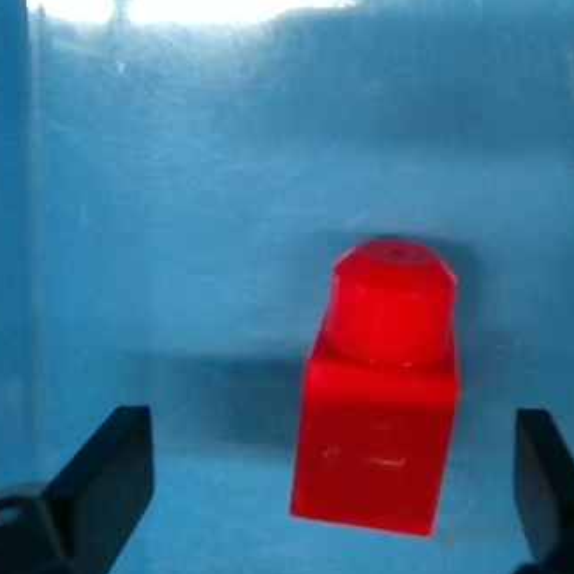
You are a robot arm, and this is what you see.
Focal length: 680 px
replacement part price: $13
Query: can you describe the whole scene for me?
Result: a red plastic block with a rounded knob on one end is sitting on a smooth blue surface. black gripper fingers poke in from the lower left and right, and there's a bright glare along the top edge.
Query: Edge to edge, how wide is the small red plastic block at pixel (377, 393)? Answer in a sentence.
Result: For the small red plastic block at pixel (377, 393), the width is 1.2 inches.
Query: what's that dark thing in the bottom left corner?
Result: a black gripper finger
Query: Give me a length estimate for the small red plastic block at pixel (377, 393). Answer in a sentence.
Result: The length of the small red plastic block at pixel (377, 393) is about 2.4 inches.
Query: How far away from the viewer does the small red plastic block at pixel (377, 393) sit? Answer in a sentence.
Result: The camera depth at the small red plastic block at pixel (377, 393) is 5.4 inches.
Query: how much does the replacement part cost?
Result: the replacement part costs $13.
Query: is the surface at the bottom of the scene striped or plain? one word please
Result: plain
